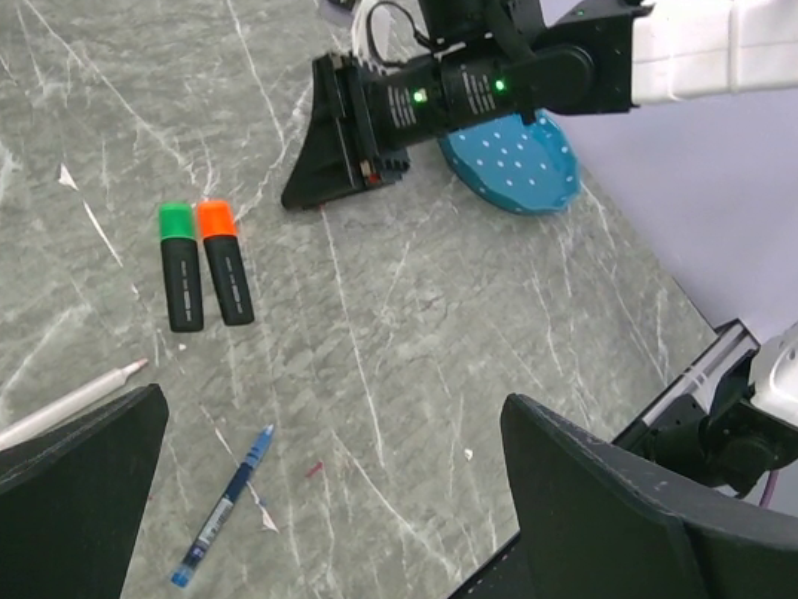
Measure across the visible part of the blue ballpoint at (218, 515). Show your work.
Physical size ~ 11.8 cm
Edges: (177, 584), (273, 427)
Size in the image = sqrt((273 - 177)**2 + (584 - 427)**2) = 184 px
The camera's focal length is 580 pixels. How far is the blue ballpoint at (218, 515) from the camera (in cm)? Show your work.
Depth = focal length * physical size / size in the image = 580 * 11.8 / 184 = 37.2 cm
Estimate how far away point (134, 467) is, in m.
0.129
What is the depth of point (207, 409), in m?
0.409
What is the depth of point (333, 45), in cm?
65.0
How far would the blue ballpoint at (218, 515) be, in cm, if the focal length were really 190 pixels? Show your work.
Depth = focal length * physical size / size in the image = 190 * 11.8 / 184 = 12.2 cm
